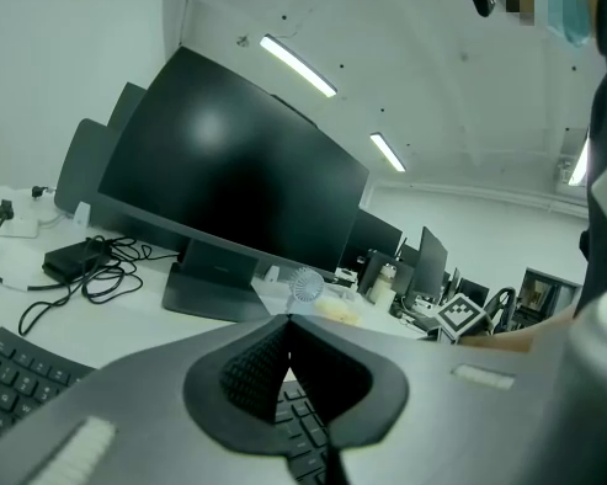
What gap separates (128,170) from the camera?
0.669 ft

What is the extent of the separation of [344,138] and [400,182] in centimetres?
193.7

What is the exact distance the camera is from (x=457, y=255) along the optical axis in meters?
3.415

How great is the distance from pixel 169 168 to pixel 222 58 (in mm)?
3821

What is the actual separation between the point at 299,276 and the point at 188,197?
250 millimetres

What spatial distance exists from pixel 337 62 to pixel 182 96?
10.244 ft

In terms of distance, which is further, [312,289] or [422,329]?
[422,329]

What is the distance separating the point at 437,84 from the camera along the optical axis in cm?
180.0

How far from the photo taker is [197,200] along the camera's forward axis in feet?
0.905

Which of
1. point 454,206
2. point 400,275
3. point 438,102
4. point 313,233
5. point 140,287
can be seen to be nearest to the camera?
point 140,287

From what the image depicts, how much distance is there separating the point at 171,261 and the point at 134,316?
0.231 m

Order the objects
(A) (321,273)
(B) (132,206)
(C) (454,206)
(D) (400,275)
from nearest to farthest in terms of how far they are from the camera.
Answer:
(B) (132,206) < (A) (321,273) < (D) (400,275) < (C) (454,206)

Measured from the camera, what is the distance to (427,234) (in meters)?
0.822

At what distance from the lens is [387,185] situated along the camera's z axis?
15.399 ft

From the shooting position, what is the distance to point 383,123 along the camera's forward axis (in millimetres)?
3051

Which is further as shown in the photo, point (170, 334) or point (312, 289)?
point (312, 289)

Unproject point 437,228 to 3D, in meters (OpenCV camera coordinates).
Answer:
(3.060, -0.262, 3.793)

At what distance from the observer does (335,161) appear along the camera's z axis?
41.9 cm

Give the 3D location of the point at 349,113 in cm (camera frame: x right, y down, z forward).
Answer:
(93.1, -246.6, 308.1)

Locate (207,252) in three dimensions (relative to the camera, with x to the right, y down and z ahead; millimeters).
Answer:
(-205, 26, 369)

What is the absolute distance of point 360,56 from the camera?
182.7cm

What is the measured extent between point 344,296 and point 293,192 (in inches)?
19.58
